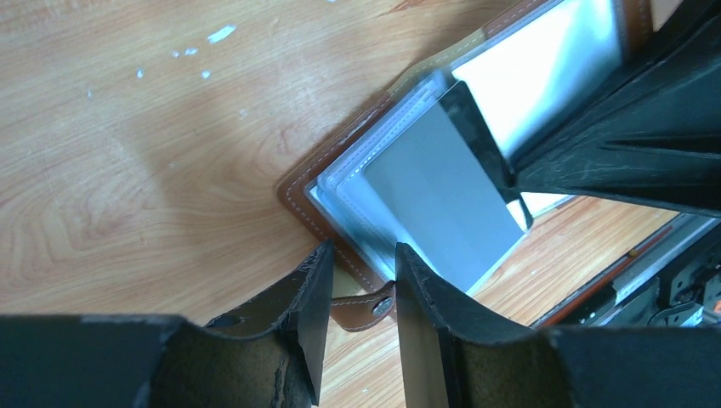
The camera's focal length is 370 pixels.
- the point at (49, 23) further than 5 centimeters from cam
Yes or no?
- Yes
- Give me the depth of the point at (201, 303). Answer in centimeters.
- 13.8 centimeters
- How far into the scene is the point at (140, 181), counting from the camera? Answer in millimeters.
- 117 millimeters
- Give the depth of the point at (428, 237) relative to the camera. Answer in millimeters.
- 156 millimeters
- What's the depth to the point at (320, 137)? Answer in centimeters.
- 13.8 centimeters
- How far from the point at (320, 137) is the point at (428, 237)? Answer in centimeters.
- 6.1 centimeters
